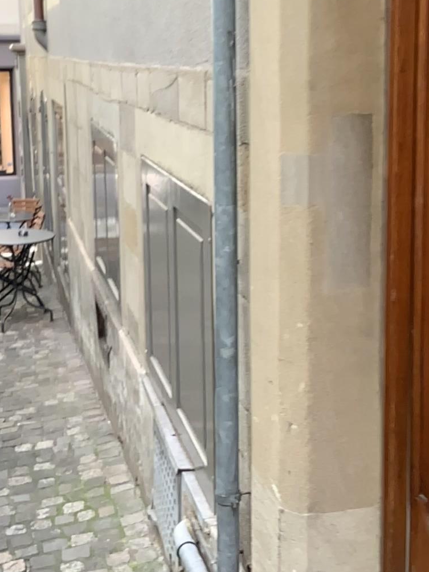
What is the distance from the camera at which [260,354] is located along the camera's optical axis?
1.89 metres

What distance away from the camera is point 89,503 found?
374 cm

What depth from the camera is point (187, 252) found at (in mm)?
2643

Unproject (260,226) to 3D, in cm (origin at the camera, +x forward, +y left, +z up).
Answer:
(185, -9, 12)

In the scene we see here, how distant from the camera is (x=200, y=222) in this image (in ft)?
7.94

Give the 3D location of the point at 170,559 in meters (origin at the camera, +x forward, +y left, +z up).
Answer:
(2.97, 0.13, -0.85)

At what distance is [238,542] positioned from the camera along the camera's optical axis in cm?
226

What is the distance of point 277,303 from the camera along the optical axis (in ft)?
5.95

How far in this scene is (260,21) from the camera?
1759 mm

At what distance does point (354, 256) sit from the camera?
70.4 inches

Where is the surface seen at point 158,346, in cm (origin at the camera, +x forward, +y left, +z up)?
(322, 20, -21)

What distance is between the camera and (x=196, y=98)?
7.75 ft
